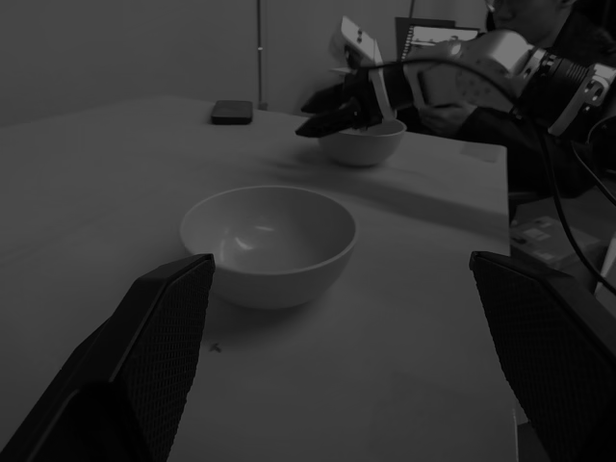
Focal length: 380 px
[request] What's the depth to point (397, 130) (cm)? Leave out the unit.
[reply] 56.0
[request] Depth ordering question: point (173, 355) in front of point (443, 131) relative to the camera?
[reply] Yes
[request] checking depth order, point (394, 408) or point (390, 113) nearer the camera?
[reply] point (394, 408)
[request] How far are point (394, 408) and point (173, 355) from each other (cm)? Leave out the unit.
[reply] 17.9
